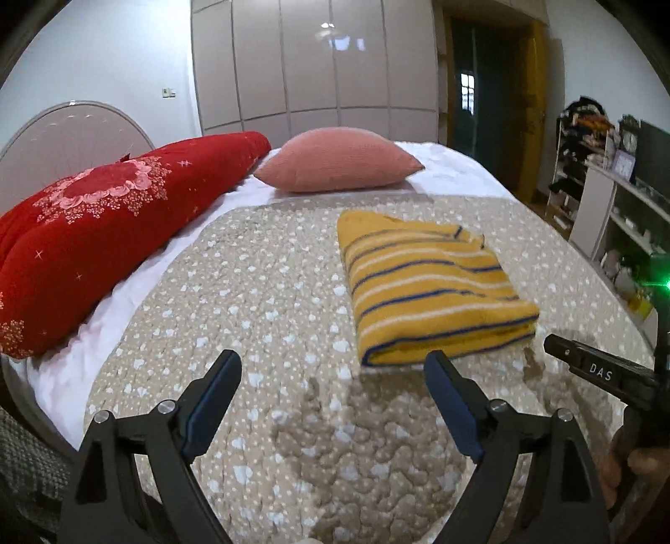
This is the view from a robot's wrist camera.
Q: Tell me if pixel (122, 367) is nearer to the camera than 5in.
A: Nope
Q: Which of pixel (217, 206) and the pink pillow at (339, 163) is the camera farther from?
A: Pixel (217, 206)
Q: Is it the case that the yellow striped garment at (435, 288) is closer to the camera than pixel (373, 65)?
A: Yep
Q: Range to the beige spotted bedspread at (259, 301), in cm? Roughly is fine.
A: Approximately 34cm
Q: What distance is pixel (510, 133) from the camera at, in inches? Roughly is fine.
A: Approximately 80in
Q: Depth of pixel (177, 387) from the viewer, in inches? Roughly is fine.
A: Approximately 9in
